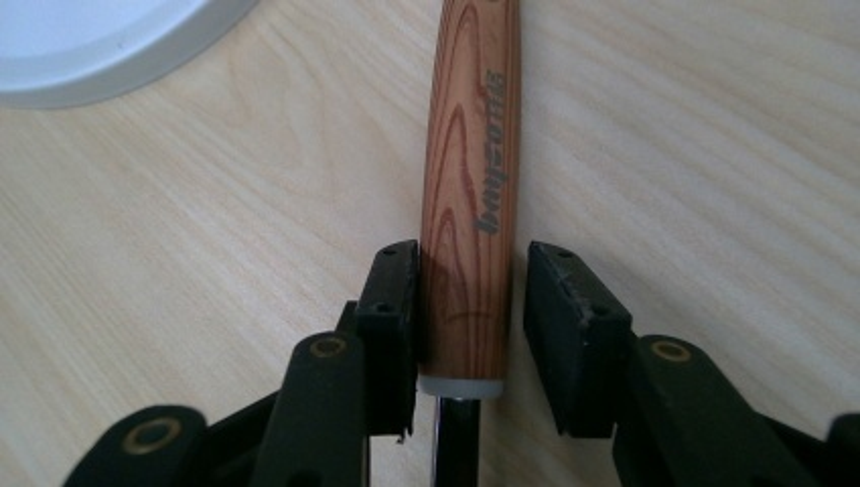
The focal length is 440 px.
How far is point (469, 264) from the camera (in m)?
0.087
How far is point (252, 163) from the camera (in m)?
0.134
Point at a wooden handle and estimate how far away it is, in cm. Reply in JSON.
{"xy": [473, 134], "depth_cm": 9.0}
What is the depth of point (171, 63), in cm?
14.0
